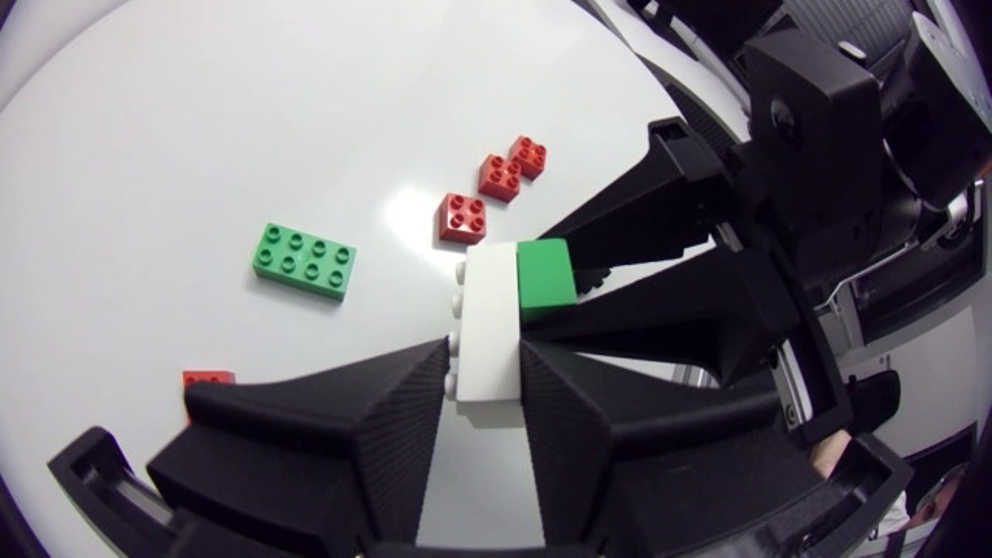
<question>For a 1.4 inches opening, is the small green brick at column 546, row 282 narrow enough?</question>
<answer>Yep.</answer>
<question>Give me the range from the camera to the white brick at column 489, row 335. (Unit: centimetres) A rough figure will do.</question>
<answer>The camera is 12 centimetres from the white brick at column 489, row 335.</answer>
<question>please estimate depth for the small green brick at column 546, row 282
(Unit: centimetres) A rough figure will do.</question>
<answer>The depth is 12 centimetres.</answer>
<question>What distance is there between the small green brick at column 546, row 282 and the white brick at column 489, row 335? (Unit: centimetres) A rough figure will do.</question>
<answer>Best guess: 3 centimetres.</answer>
